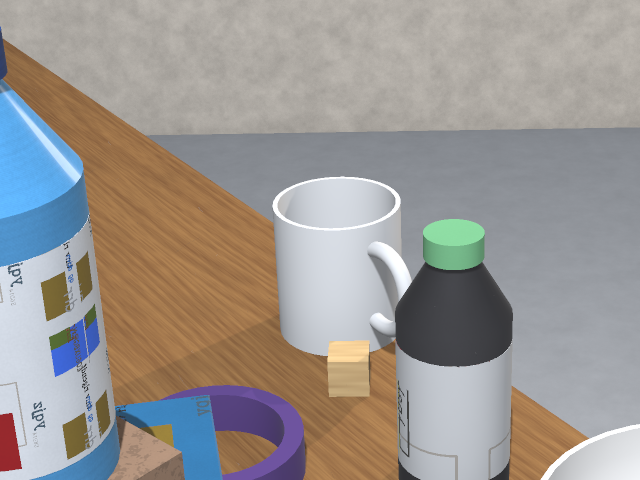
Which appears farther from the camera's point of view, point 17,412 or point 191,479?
point 191,479

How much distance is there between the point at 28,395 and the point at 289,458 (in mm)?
309

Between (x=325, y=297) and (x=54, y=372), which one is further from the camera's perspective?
(x=325, y=297)

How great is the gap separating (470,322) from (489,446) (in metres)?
0.073

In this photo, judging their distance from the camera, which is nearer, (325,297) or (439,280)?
(439,280)

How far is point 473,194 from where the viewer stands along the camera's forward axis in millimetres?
3301

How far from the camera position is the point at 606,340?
8.718 ft

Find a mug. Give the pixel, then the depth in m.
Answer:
(338, 262), 0.809 m

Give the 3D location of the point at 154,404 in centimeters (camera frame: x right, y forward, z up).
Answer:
(-7.3, 59.3, -7.2)

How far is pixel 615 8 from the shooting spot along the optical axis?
3503mm

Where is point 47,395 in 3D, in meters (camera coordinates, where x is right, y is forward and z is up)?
(-0.083, 0.413, -0.047)

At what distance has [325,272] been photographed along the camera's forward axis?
0.813 m

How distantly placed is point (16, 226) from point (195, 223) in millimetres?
632

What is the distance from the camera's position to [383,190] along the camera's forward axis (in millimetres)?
854

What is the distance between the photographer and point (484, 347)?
0.657 metres

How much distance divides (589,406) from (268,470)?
1.842 meters

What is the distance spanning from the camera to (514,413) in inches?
30.45

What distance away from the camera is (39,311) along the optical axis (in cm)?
40.1
